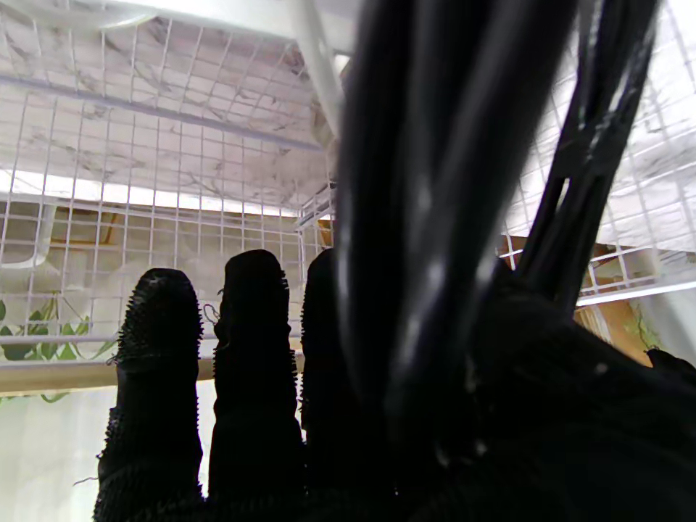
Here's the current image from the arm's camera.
Let me check the distance from pixel (149, 50) to pixel (693, 310). Report lengths in cm.
Answer: 147.9
In this picture, how far from the camera is pixel (149, 50) in cm?
Answer: 22.6
How much distance lies between pixel (99, 189) and pixel (11, 64), point to point in cm?
Answer: 18.0
Who is nearer to the camera, pixel (220, 124) or pixel (693, 310)?
Answer: pixel (220, 124)
How far from the camera would you say pixel (11, 64) is in cm?
Answer: 22.8
